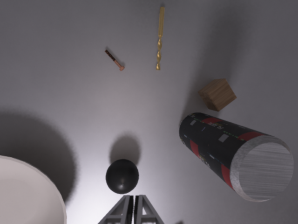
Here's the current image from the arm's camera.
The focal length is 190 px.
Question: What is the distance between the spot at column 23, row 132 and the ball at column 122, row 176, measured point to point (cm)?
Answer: 13.8

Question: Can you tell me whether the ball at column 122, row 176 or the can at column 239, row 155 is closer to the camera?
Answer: can

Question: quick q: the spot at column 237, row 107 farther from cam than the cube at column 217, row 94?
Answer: yes

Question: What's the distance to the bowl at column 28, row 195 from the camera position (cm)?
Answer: 24.2

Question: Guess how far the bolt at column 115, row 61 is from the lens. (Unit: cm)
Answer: 23.4

